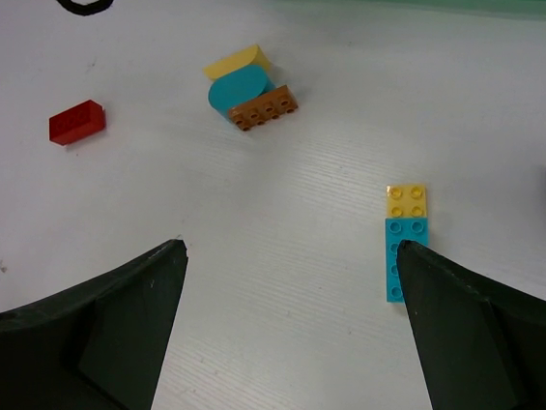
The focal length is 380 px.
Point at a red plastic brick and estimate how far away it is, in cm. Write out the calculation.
Pixel: (81, 121)
Endpoints: (49, 135), (104, 111)
Apparent size = sqrt((104 - 49)**2 + (135 - 111)**2) = 60 px
Actual size ~ 7.2 cm
Depth = focal length * actual size / apparent size = 380 * 7.2 / 60 = 45.6 cm
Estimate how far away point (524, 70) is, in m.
0.317
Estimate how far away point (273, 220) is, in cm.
35.5
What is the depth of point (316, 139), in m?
0.361
